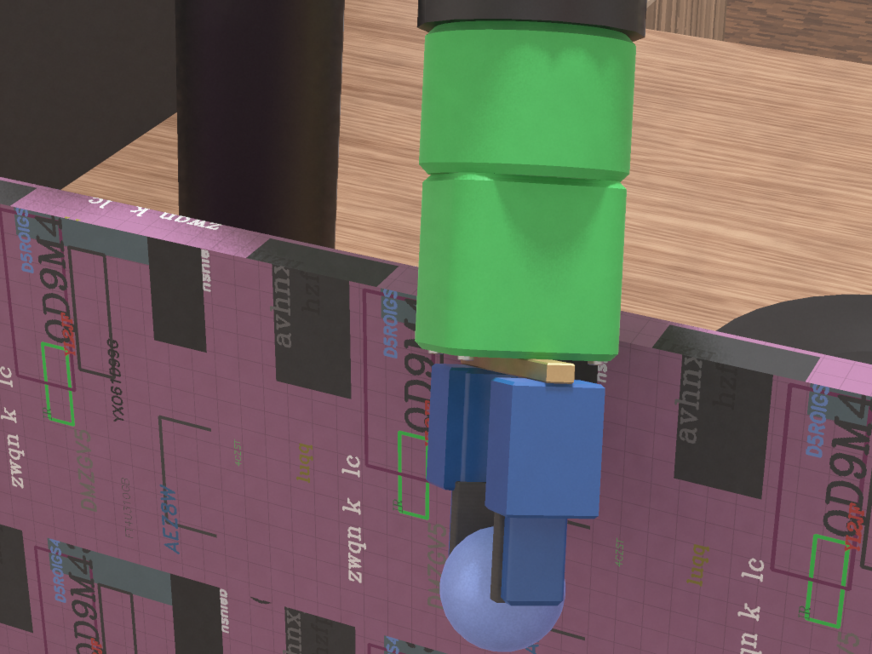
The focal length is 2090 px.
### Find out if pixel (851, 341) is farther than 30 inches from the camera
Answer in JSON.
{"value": true}

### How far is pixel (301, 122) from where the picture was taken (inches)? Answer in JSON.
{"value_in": 34.5}

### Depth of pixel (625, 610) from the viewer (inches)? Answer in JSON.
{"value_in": 28.9}

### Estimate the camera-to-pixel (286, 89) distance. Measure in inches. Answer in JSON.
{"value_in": 34.0}

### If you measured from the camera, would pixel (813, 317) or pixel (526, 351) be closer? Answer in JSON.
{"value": "pixel (526, 351)"}

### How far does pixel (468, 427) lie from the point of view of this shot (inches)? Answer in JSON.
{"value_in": 26.8}

